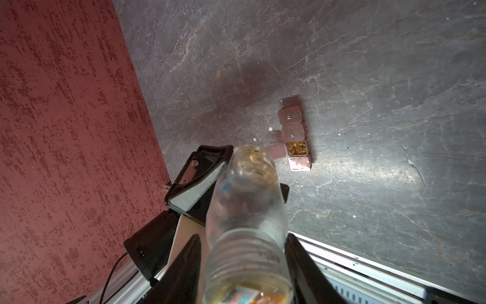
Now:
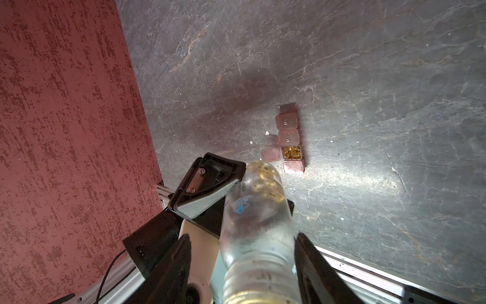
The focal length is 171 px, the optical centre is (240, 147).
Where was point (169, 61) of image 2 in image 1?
[169, 61]
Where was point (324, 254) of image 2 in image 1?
[335, 253]
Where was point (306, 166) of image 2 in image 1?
[313, 162]
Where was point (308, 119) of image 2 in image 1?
[313, 112]
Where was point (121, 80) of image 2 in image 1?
[124, 84]
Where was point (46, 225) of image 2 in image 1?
[62, 229]
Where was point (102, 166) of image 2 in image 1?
[111, 169]
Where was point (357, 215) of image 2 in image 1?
[370, 212]
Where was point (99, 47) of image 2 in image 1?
[101, 52]
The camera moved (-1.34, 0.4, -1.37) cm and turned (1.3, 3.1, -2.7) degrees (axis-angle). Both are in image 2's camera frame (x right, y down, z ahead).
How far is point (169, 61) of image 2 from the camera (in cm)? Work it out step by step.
In image 1: (169, 61)
Lens distortion: small, but non-square pixels can throw off triangulation
Estimated depth ≈ 48.7 cm
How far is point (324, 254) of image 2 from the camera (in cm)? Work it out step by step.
In image 1: (335, 253)
Lens distortion: small, but non-square pixels can throw off triangulation
Estimated depth ≈ 38.0 cm
